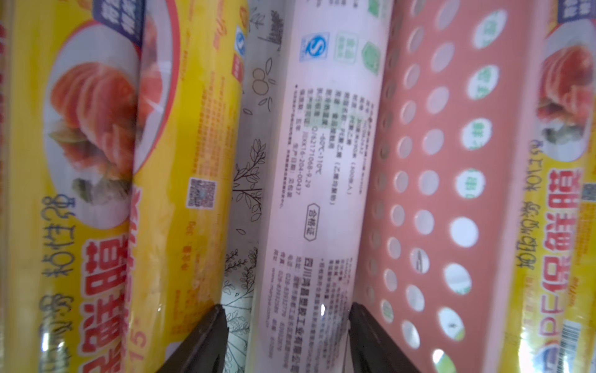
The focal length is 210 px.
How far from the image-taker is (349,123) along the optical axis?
79 millimetres

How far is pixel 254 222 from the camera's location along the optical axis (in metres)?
0.121

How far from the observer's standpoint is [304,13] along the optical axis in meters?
0.081

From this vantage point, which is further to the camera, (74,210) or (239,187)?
(239,187)

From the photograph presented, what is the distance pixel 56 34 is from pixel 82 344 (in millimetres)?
99

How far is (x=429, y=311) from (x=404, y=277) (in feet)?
0.043

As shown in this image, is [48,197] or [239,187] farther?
[239,187]

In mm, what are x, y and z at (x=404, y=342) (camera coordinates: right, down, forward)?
(46, 57, 84)

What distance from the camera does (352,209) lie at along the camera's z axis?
0.084 meters

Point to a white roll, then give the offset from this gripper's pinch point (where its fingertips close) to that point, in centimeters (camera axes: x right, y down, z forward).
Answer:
(316, 161), offset (0.9, -6.1, -1.6)

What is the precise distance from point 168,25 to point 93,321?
10.3cm

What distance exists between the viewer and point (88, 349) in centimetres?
7.6

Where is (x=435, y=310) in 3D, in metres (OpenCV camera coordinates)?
(0.049, 0.038, 0.072)

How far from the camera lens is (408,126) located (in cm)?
8.6

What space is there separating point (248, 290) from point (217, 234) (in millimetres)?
54

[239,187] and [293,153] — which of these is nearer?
[293,153]

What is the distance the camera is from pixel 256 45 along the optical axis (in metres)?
0.114

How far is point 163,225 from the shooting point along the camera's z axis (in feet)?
0.245
